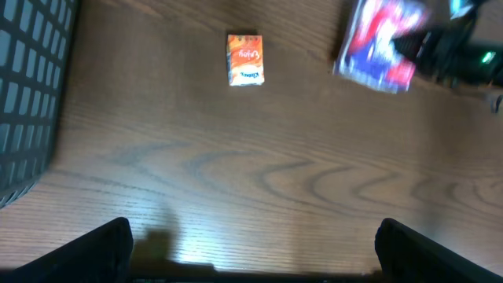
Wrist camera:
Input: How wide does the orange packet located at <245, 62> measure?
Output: about 5.3cm
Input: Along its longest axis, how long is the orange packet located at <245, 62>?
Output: about 7.6cm
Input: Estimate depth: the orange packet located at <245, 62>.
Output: about 38.9cm
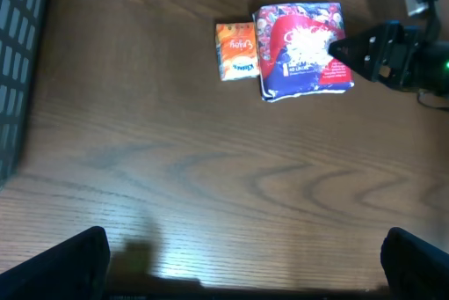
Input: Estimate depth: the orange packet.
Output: about 38.9cm
